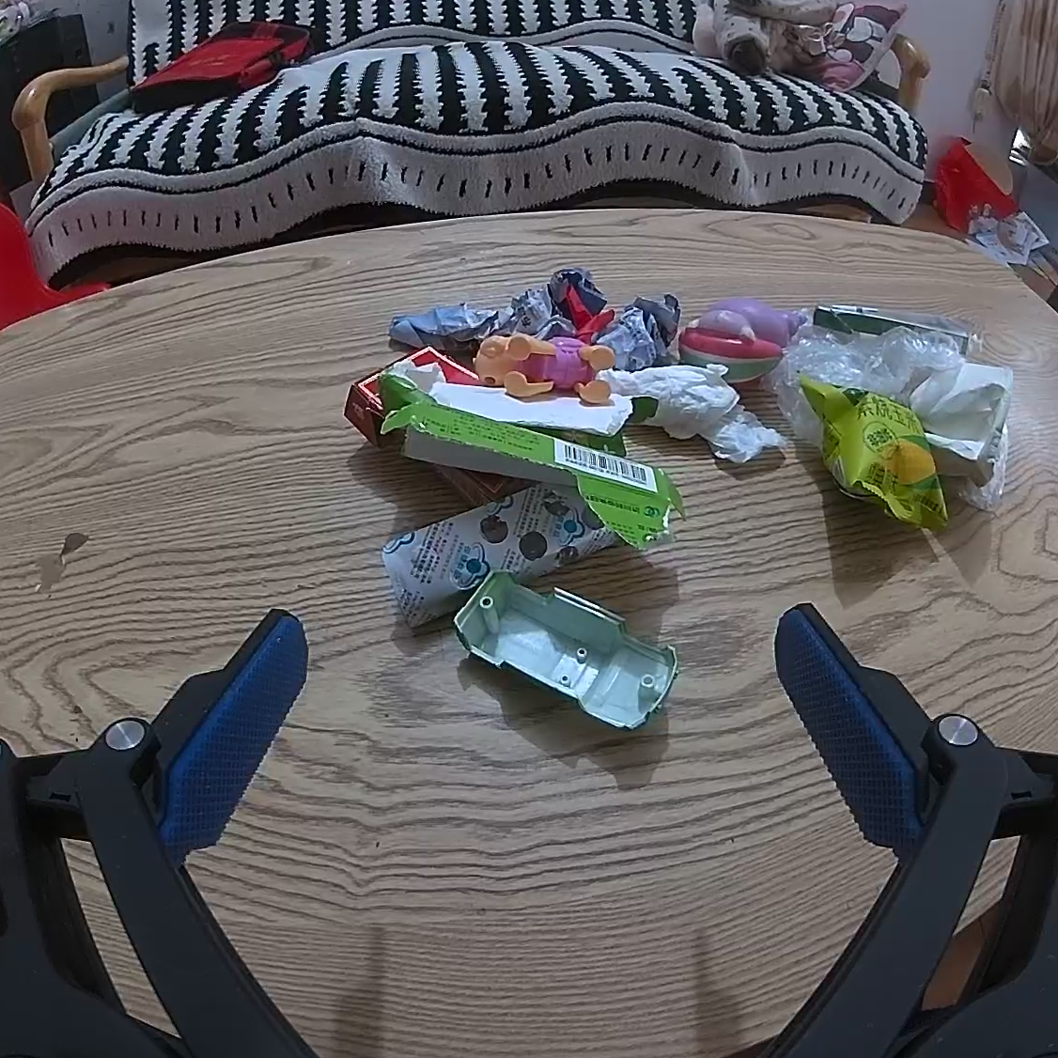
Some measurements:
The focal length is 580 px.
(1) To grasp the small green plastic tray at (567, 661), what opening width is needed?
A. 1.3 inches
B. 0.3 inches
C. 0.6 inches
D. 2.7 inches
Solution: A
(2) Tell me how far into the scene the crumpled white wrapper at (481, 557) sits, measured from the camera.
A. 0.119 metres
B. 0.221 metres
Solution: B
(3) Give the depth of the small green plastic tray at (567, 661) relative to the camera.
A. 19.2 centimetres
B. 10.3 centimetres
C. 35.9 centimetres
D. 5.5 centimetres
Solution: A
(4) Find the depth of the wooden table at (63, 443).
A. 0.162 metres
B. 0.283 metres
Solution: B
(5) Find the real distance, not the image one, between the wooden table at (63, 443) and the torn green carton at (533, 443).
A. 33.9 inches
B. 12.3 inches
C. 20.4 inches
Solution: B
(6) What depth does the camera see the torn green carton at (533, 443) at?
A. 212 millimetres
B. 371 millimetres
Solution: A
